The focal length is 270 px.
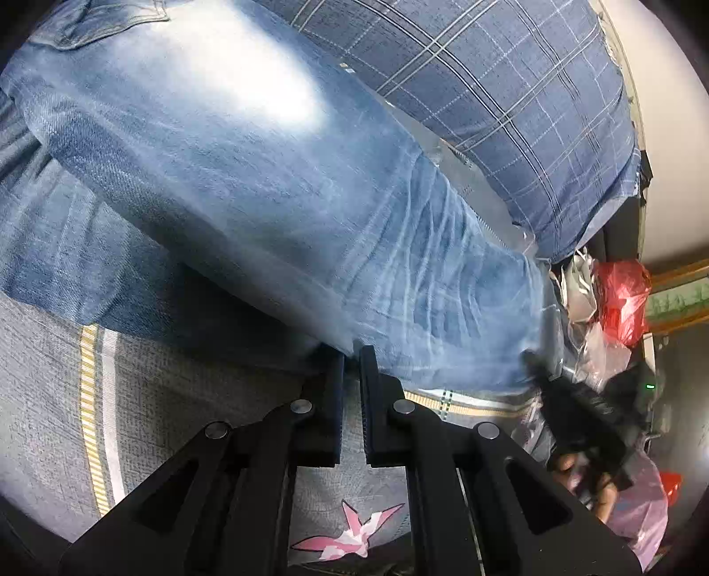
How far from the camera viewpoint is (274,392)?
122mm

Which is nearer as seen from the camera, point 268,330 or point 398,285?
point 268,330

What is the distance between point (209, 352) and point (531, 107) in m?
0.497

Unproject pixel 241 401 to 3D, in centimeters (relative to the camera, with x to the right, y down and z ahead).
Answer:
(-4.9, 4.9, 10.9)

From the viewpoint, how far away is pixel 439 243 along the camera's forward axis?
0.211 metres

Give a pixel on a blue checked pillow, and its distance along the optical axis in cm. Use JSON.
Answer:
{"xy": [510, 102], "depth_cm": 28.2}

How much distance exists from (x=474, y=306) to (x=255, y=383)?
183 mm

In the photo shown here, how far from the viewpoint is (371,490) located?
0.444ft

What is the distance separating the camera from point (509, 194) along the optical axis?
42.6 cm

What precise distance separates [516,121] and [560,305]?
1.478 feet

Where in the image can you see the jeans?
(275, 186)

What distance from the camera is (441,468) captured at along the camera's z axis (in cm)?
5.2

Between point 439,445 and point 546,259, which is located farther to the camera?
point 546,259

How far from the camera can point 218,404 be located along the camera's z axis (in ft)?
0.332

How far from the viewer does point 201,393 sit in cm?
9.8

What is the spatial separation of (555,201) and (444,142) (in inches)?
11.62

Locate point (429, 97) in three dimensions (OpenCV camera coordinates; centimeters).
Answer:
(10.9, -27.0, 29.9)

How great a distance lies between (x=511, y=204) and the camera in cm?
44.4
